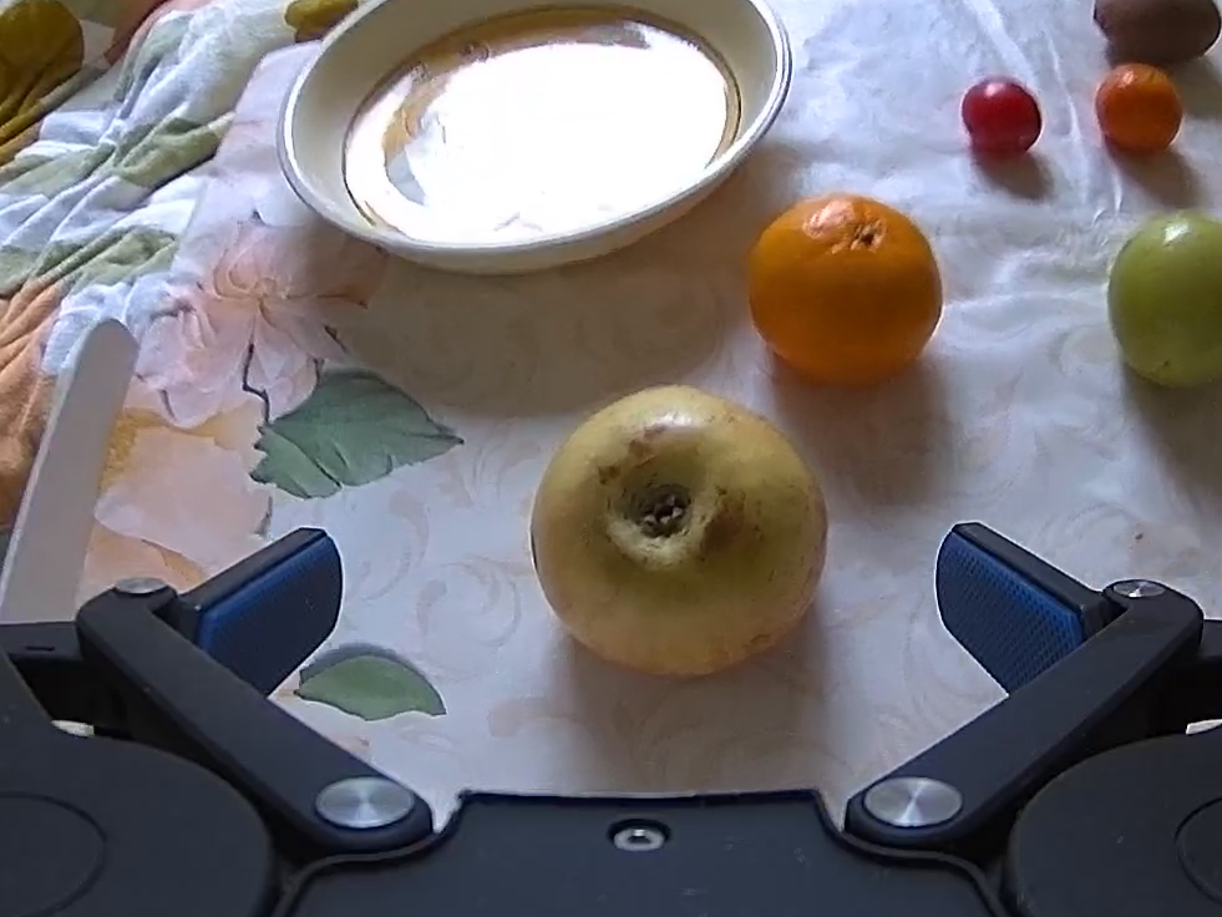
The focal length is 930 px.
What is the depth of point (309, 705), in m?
0.229
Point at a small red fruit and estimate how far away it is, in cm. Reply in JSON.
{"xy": [1000, 114], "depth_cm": 32.4}
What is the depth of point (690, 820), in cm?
6.1
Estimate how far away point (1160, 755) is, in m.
0.061
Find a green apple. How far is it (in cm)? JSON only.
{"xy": [1187, 282], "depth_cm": 24.0}
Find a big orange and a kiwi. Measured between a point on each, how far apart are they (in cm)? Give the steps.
Big orange: at (841, 277), depth ≈ 25.3 cm
Kiwi: at (1160, 18), depth ≈ 34.8 cm
Difference across the image ≈ 21.3 cm
Depth difference = 34.8 − 25.3 = 9.5 cm
Total distance = √(difference across the image² + depth difference²) = √(21.3² + 9.5²) = 23.3 cm
